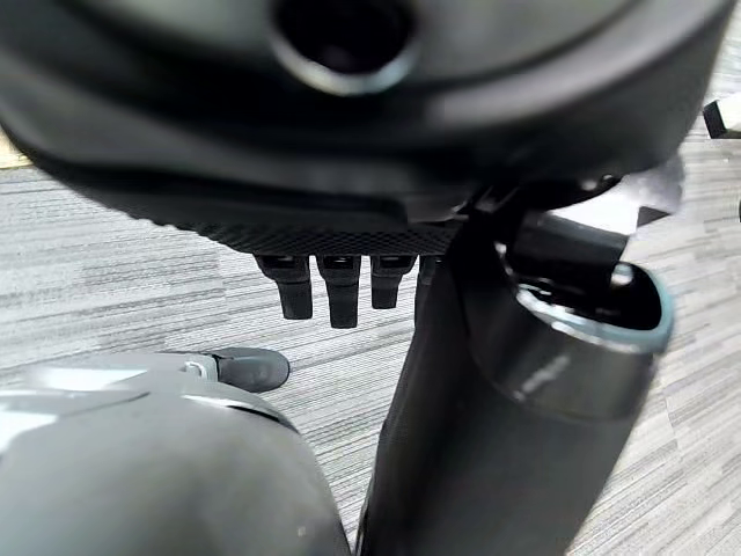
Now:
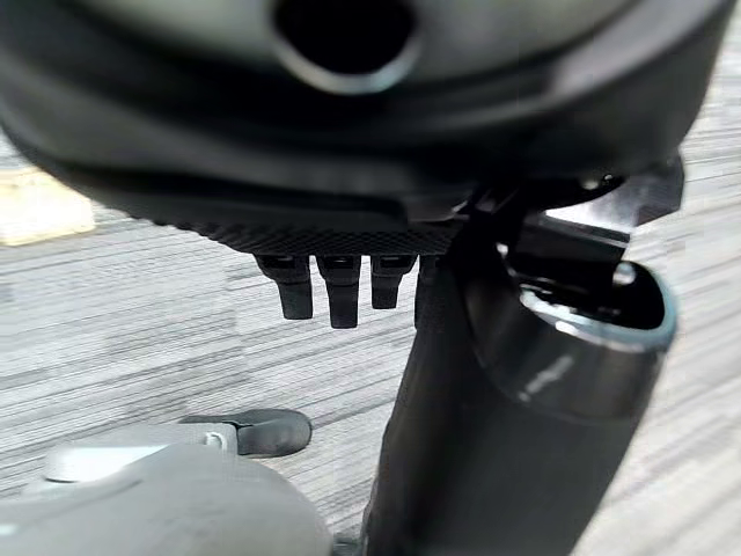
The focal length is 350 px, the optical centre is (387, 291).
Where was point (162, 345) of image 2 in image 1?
[143, 282]
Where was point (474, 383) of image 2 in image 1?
on the gripper
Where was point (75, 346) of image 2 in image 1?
[50, 275]
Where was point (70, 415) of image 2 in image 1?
[40, 342]
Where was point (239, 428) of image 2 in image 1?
[219, 359]
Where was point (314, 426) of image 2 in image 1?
[291, 369]
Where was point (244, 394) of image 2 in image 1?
[224, 334]
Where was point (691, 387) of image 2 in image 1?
hidden
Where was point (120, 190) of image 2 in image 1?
on the gripper
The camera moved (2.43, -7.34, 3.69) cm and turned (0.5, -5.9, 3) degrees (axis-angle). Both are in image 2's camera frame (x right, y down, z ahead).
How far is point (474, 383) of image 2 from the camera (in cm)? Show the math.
In image 1: it moves with the camera, so can't triangulate
Depth ≈ 6.8 cm
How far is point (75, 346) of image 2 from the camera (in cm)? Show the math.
In image 1: (50, 275)
Lens distortion: small
Without the rotation = (50, 275) rotated by (-0.5, 5.9, -3) degrees = (113, 295)
Shift in y = 295 - 346 = -51 px
Pixels from centre = 295 - 291 = 4 px
Depth = (focal length × move down - pixels from centre × move ahead) / shift = (350 × (-7.34) - 4 × 3.69) / (-51) = (-2569 - 14.76) / (-51) = -2583.76 / (-51) = 50.7 cm
